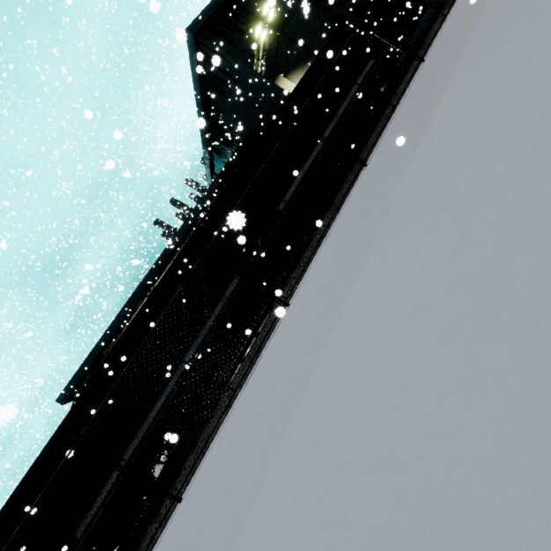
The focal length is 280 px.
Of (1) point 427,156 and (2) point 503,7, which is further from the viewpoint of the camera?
(2) point 503,7

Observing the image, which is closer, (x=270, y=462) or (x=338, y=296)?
(x=270, y=462)

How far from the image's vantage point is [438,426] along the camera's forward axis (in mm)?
776

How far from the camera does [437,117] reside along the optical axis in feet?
8.56

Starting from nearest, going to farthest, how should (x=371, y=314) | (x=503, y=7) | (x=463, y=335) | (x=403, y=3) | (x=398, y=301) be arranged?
(x=463, y=335) → (x=398, y=301) → (x=371, y=314) → (x=503, y=7) → (x=403, y=3)

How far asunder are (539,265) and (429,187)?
1.25m

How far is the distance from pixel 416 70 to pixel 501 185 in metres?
9.82

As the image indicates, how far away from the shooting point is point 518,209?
3.12 feet

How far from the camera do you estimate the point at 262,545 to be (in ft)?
4.29

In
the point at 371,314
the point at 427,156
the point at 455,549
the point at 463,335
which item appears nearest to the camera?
the point at 455,549

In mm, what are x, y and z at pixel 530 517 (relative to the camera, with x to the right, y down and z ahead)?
(456, 433, 503)

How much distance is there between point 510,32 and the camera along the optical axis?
2020 millimetres

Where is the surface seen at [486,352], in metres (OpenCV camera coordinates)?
(0.57, 0.21, 0.76)

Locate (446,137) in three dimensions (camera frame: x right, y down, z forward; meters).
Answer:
(1.25, -1.01, 2.08)

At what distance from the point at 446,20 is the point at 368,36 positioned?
21835mm

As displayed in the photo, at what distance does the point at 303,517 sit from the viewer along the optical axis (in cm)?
111

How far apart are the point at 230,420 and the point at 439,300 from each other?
4.81 metres

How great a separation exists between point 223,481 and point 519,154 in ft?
13.2

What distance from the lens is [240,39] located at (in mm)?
23743

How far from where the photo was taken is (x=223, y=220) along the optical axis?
12.9 metres

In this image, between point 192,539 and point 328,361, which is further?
point 192,539

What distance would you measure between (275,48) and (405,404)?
30416mm

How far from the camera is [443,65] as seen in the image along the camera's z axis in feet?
22.5
